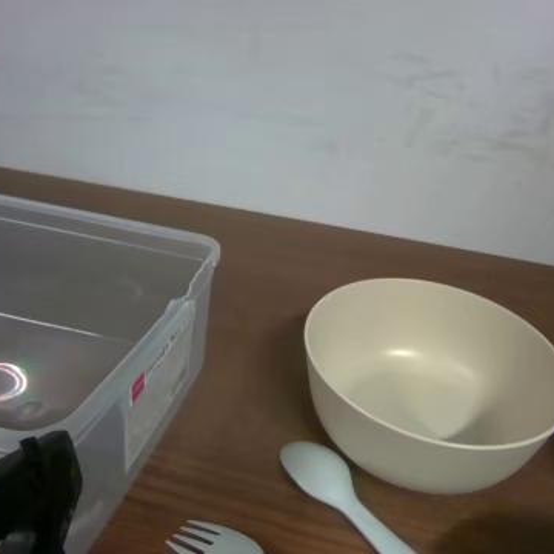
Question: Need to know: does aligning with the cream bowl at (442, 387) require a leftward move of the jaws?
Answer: no

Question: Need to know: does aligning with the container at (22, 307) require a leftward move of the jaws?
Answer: yes

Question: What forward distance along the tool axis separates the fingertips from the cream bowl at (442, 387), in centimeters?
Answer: around 24.0cm

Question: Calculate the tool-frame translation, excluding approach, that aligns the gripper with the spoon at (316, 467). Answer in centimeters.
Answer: left: 0.3cm; down: 15.4cm

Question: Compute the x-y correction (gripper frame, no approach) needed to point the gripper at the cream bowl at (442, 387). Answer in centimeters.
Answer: right: 9.1cm; down: 16.4cm

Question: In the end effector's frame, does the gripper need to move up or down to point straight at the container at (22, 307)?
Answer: down

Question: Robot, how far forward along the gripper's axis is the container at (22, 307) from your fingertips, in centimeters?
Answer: around 26.3cm

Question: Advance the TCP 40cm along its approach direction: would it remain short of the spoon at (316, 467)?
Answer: no

